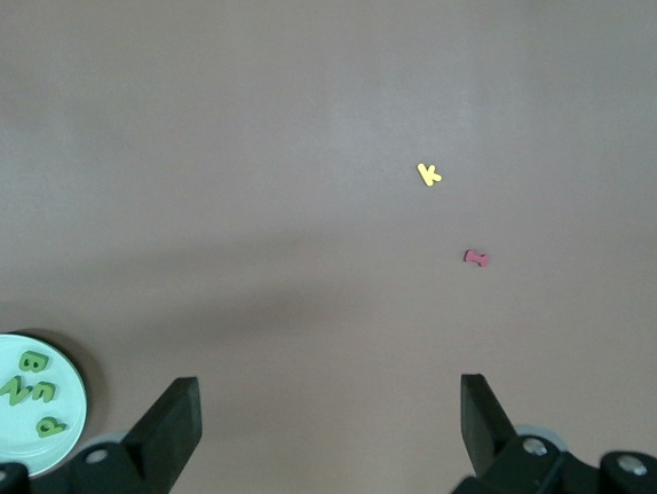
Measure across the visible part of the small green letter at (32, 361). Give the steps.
Physical size ≈ 3.6 cm
Opposite edges: (20, 360), (47, 363)
Size in pixels = √((47 - 20)² + (363 - 360)²) = 27 px
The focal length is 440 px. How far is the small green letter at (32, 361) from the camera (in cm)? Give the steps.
Distance from the camera = focal length × physical size / size in pixels = 440 × 3.6 / 27 = 58.7 cm
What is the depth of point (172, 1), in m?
0.579
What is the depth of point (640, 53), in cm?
62.7
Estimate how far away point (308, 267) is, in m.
0.622
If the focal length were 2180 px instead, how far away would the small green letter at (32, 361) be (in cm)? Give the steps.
Distance from the camera = focal length × physical size / size in pixels = 2180 × 3.6 / 27 = 290.7 cm
